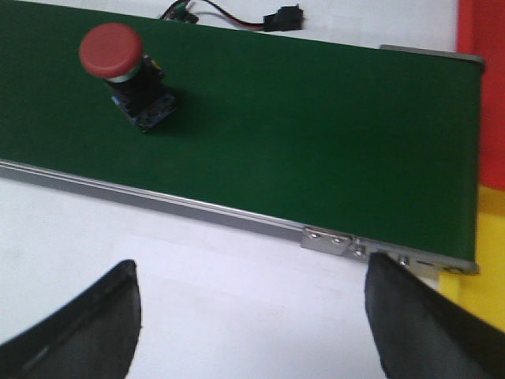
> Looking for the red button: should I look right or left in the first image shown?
left
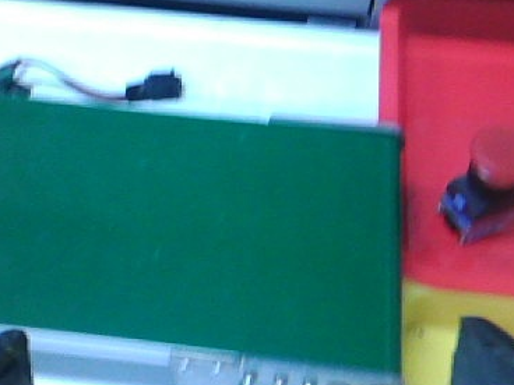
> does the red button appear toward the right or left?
right
